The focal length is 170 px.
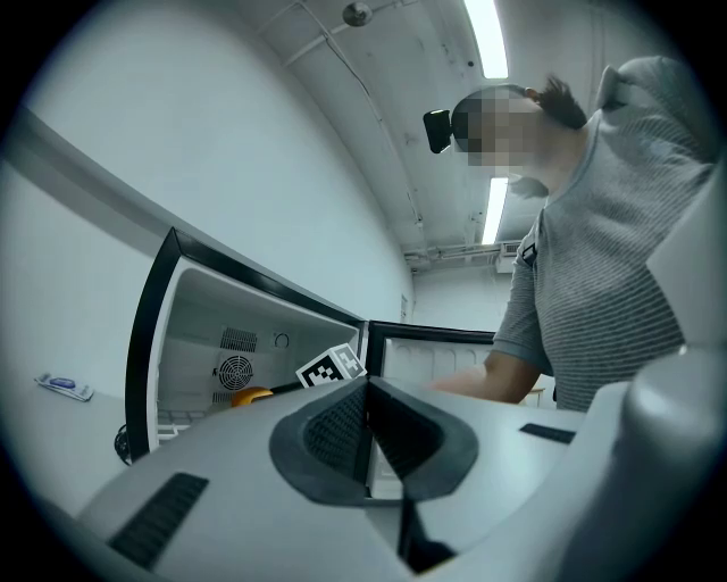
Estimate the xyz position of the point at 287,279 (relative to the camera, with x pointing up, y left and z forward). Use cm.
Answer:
(7.9, 43.7, 93.9)

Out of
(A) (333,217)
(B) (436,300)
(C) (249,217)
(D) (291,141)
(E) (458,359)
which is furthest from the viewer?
(B) (436,300)

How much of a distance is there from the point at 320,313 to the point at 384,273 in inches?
79.94

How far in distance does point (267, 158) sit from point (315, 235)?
58.1 cm

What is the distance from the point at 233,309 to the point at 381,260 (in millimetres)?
2015

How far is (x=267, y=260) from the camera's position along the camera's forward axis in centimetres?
82.1

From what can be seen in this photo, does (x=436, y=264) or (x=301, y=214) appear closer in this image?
(x=301, y=214)

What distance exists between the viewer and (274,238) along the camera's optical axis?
858mm

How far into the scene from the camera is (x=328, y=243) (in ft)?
4.185

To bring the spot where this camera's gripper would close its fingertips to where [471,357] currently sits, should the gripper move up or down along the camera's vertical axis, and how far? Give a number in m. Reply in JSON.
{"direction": "down", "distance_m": 0.115}

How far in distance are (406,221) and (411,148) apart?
108.9cm

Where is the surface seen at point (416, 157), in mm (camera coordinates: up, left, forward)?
(1629, -629, 1700)

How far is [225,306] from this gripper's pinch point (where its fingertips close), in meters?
0.308

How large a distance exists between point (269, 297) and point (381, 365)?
283 millimetres

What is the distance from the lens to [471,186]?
1.896 m

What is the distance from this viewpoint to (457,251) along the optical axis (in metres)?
3.070

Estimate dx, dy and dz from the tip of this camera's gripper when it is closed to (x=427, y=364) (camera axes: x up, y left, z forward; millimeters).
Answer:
(-121, -147, 277)

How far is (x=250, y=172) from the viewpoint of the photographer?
69.8 cm

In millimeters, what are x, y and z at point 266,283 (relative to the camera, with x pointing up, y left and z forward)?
(12, 132, 214)

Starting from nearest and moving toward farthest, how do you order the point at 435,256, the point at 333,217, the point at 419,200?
the point at 333,217
the point at 419,200
the point at 435,256

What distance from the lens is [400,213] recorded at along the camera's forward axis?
7.900 ft

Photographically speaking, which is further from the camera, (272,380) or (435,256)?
(435,256)

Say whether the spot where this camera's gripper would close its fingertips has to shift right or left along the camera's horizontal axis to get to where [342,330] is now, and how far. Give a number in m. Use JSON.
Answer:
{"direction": "left", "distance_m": 0.059}

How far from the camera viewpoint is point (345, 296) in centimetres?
145.9

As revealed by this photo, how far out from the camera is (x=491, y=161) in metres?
1.511

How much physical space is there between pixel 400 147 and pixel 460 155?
0.730 metres

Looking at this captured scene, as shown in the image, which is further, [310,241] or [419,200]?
[419,200]
